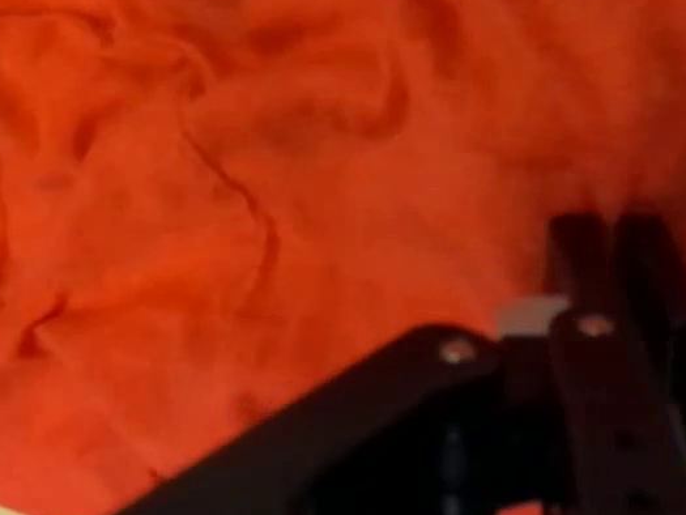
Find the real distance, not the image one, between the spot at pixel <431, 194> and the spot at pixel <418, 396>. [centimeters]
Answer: About 9.1 centimeters
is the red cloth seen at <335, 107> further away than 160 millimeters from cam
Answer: Yes
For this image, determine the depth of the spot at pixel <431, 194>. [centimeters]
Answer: About 19.6 centimeters
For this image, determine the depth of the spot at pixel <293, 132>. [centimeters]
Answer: About 21.3 centimeters
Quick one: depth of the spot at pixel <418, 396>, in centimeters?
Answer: About 11.0 centimeters
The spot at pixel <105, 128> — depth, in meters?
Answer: About 0.238 meters
